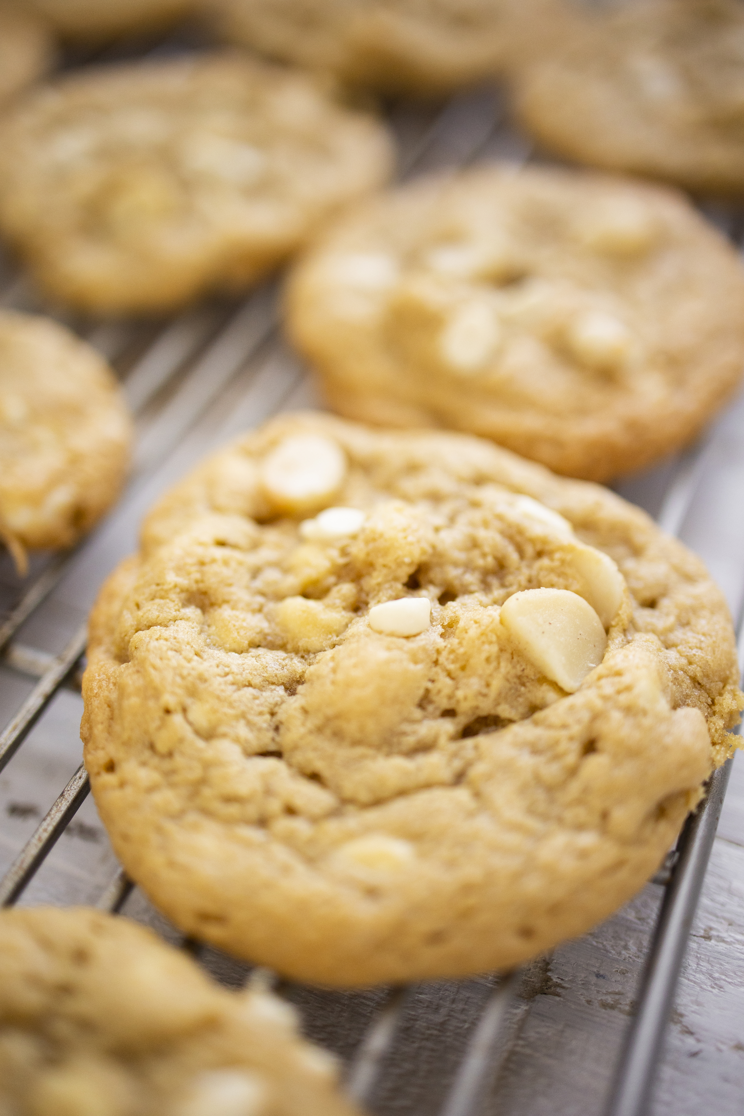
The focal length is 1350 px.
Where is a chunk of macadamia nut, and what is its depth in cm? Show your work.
Location: (556, 633)
Edge pixels: (514, 594), (593, 667)
Span in the image = sqrt((593 - 514)^2 + (667 - 594)^2) = 108 px
True span ≈ 1.3 cm
Depth = focal length * true span / span in the image = 1350 * 1.3 / 108 = 16.2 cm
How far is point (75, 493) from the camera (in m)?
0.201
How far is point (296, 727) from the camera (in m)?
0.159
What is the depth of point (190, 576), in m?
0.173
